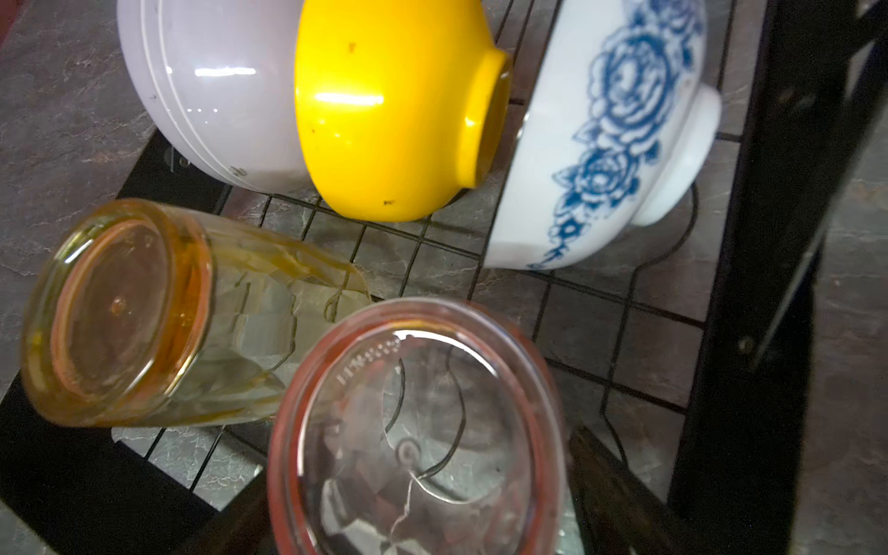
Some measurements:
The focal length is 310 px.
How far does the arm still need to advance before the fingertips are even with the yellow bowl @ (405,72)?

5.5 cm.

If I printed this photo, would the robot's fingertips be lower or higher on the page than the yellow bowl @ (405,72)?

Lower.

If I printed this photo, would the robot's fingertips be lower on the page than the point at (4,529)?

No.

